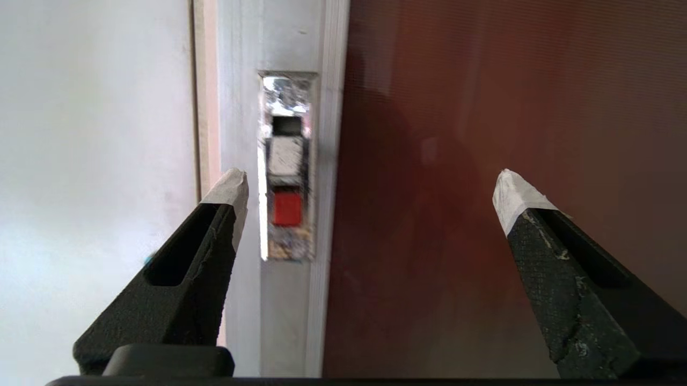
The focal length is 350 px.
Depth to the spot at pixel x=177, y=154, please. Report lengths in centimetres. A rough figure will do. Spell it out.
Twenty-nine centimetres.
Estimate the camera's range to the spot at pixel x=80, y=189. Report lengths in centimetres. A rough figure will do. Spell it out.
Thirty centimetres.
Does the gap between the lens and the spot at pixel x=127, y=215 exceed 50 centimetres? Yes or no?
No.
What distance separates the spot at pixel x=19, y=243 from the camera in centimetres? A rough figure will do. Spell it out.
Thirty-two centimetres.
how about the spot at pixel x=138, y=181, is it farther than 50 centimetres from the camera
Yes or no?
No.
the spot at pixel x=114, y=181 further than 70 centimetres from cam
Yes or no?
No.
